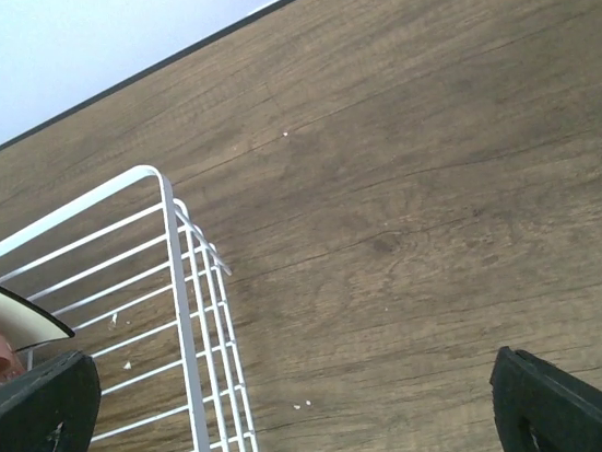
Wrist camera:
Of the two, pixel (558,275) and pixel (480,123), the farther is pixel (480,123).
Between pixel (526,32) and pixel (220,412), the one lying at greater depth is pixel (526,32).
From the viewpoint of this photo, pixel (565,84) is 31 centimeters away.
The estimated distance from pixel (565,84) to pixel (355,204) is 17 centimeters.
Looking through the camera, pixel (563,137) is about 30 centimeters away.
